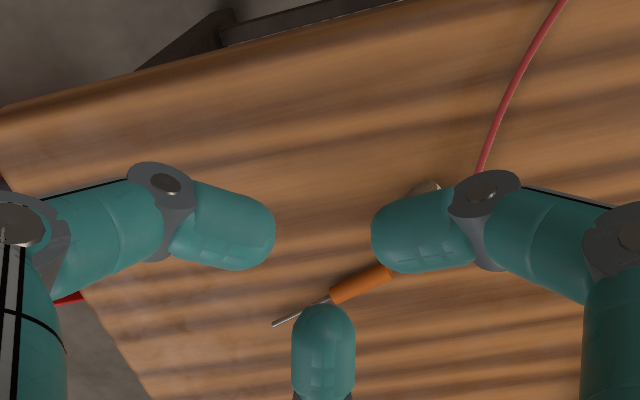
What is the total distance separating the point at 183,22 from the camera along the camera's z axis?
1022 millimetres

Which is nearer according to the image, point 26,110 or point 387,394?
point 26,110

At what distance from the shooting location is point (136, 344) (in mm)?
503

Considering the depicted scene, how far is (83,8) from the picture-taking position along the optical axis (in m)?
1.011

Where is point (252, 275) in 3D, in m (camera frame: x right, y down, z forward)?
(-0.065, 0.073, 0.452)

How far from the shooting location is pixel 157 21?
40.25 inches

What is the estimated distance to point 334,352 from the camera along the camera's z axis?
4.91 inches

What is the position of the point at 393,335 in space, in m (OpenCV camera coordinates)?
(0.077, 0.141, 0.490)

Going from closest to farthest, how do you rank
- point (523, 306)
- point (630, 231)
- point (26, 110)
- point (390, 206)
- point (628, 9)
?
point (630, 231)
point (390, 206)
point (628, 9)
point (26, 110)
point (523, 306)

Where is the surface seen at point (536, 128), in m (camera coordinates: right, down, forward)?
(0.171, -0.057, 0.372)

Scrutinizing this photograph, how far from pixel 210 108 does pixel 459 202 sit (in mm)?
300

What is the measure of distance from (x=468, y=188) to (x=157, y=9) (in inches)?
41.89

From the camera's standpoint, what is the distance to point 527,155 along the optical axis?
1.260 feet

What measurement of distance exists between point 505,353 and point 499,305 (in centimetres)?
7.1

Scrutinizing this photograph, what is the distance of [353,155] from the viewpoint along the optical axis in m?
0.387

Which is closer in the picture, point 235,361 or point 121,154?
point 121,154

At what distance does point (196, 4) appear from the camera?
1.003 m

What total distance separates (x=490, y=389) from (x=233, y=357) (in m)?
0.290

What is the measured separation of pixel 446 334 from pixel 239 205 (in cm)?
43.1

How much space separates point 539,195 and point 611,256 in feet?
0.071

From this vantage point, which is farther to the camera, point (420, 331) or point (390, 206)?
point (420, 331)

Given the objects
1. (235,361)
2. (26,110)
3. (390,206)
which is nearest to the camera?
(390,206)

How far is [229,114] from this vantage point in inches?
14.58
